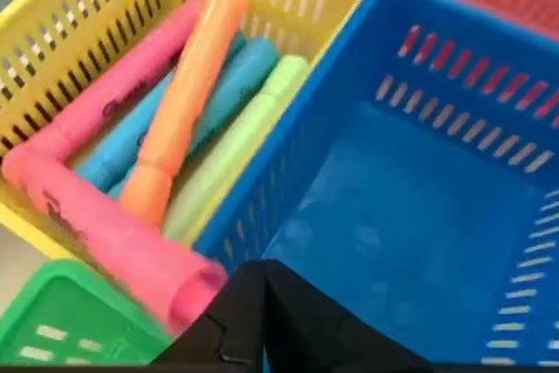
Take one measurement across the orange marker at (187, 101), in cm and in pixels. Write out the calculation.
Physical span ≈ 1.6 cm
Edges: (165, 92), (203, 108)
Span in the image = √((203 − 165)² + (108 − 92)²) = 41 px
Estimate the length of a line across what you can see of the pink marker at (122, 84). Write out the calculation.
Physical span ≈ 1.6 cm
Edges: (108, 69), (133, 97)
Span in the image = √((133 − 108)² + (97 − 69)²) = 38 px
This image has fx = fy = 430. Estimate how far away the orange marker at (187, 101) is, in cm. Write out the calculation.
Distance = focal length × physical span / span in the image = 430 × 1.6 / 41 = 16.8 cm
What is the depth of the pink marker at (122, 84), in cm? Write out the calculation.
Distance = focal length × physical span / span in the image = 430 × 1.6 / 38 = 18.1 cm
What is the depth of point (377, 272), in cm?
17.0
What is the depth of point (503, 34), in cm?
14.9
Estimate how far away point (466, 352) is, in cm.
15.7
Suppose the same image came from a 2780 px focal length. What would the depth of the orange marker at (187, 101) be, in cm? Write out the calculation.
Distance = focal length × physical span / span in the image = 2780 × 1.6 / 41 = 108.5 cm
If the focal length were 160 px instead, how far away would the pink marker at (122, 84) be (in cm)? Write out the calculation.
Distance = focal length × physical span / span in the image = 160 × 1.6 / 38 = 6.7 cm
